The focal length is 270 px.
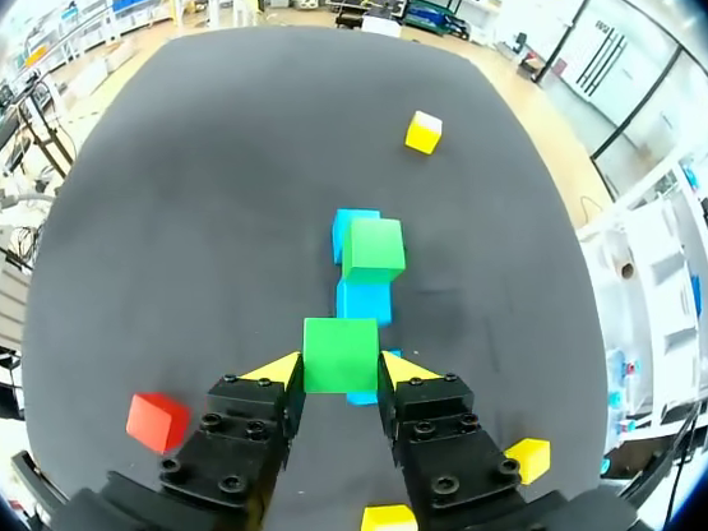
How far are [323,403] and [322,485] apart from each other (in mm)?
63

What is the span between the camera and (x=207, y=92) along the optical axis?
0.818ft

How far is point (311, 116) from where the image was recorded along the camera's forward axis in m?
0.257

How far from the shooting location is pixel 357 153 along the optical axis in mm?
247

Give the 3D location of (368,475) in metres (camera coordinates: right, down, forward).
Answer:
(0.010, 0.146, 0.145)

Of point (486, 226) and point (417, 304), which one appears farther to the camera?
point (486, 226)

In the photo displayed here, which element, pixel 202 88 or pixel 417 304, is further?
pixel 202 88

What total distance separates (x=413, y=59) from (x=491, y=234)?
36.6cm

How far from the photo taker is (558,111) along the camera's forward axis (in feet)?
8.128

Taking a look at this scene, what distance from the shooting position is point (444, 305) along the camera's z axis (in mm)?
205

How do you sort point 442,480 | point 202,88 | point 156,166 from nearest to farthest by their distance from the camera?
point 442,480 → point 156,166 → point 202,88

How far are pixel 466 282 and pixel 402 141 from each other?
16.4cm

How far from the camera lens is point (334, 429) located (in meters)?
0.155

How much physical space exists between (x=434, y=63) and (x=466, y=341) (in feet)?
1.585

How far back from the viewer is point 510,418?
177mm

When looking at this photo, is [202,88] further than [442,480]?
Yes

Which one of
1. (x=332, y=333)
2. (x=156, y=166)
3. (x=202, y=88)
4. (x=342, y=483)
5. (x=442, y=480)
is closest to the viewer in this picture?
(x=442, y=480)

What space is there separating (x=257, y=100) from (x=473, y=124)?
0.953 feet

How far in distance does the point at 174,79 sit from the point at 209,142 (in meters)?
0.189

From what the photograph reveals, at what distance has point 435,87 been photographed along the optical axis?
34.0 cm

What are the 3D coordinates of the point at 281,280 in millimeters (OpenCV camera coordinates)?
(-52, 11, 187)

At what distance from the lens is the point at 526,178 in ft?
0.977

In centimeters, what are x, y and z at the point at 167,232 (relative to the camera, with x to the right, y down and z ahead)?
(-15.1, -2.5, 18.0)
